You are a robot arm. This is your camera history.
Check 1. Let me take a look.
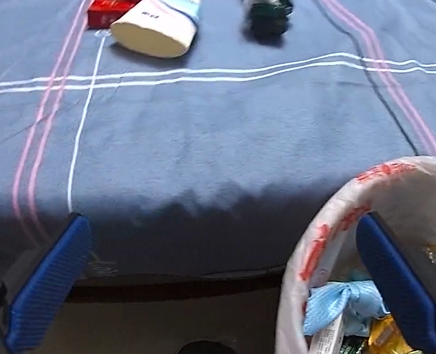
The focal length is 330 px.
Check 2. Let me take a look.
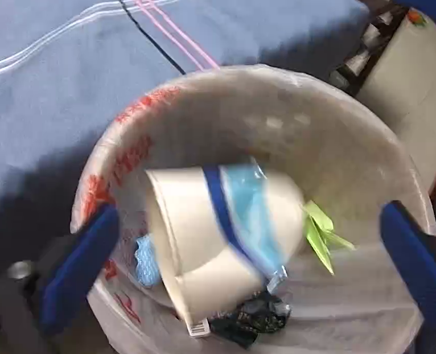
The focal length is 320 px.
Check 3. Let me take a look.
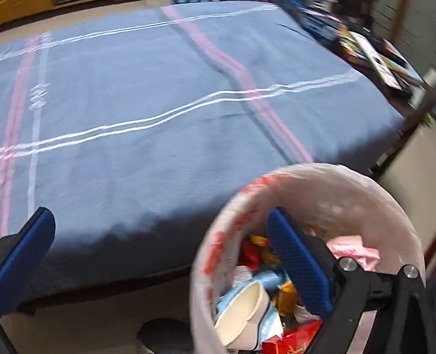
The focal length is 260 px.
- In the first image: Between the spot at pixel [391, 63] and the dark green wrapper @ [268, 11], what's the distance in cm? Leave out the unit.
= 16.1
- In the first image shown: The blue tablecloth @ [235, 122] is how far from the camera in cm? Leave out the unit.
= 27.1
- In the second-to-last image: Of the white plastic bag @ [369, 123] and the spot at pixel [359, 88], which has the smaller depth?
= white plastic bag @ [369, 123]
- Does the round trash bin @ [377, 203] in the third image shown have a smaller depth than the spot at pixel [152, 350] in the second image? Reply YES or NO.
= NO.
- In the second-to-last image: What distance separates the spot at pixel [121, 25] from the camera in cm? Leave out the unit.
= 28.2
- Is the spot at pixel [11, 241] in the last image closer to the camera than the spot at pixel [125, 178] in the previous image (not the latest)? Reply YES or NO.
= YES.
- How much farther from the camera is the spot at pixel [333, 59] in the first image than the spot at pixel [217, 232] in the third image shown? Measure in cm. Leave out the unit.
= 9.2
